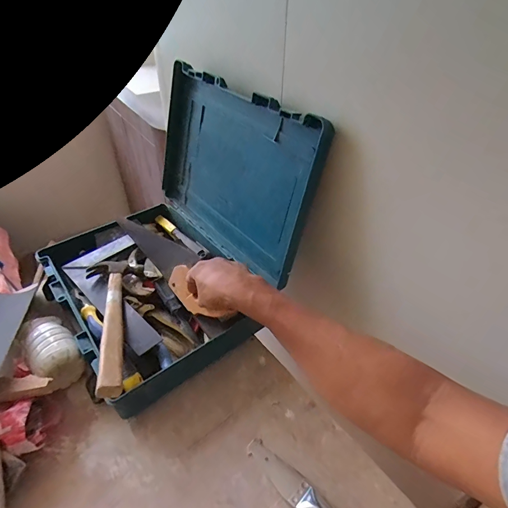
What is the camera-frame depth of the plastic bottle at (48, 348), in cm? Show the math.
Edge pixels: (37, 318), (65, 388)
Physical span across the line of sight ~ 12.7 cm
Span in the image = sqrt((65 - 37)**2 + (388 - 318)**2) = 75 px
Focal length ~ 340 px
Depth = focal length * physical span / span in the image = 340 * 12.7 / 75 = 57.6 cm
